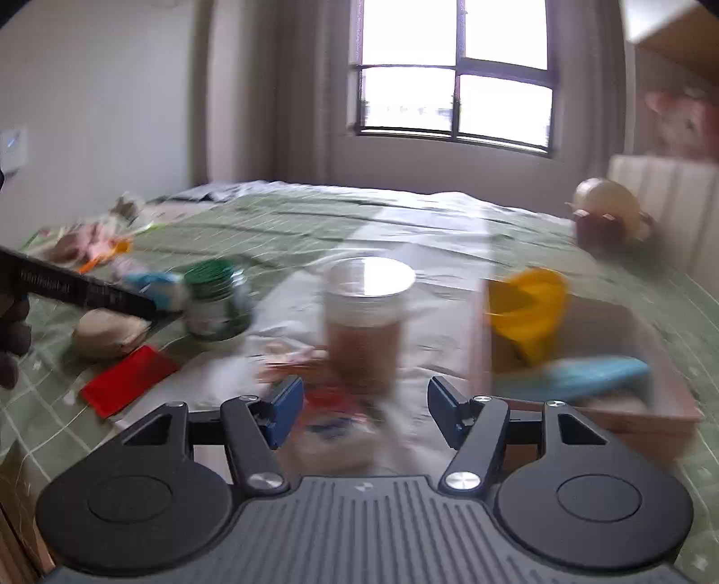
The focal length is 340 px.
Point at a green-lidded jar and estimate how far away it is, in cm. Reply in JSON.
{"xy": [218, 313], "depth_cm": 32.3}
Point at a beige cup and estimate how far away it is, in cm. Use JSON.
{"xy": [365, 290], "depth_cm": 25.7}
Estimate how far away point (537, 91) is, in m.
1.662
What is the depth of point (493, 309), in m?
0.338
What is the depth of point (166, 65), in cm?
120.2
